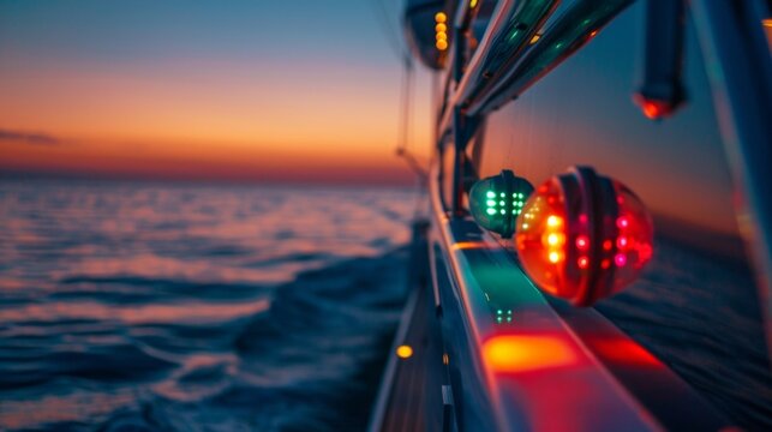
Q: how about the light lens at pixel column 584, row 237, is it farther than 82cm from the camera
Answer yes or no.
A: no
Q: Which is farther away in this picture, point column 762, row 115 or the green navigation light at pixel column 500, row 202?
A: the green navigation light at pixel column 500, row 202
Q: I want the one farther from the camera, point column 654, row 279 or point column 742, row 177.
A: point column 654, row 279
Q: How far into the scene is point column 570, row 217, counting from the camera?
A: 48.6cm
Q: Estimate the distance that separates the light lens at pixel column 584, row 237 and the green navigation light at pixel column 500, row 202.
A: 44.5cm
Q: Taking depth into account, what's the distance between point column 742, row 177 and point column 762, row 115?
A: 4.4cm
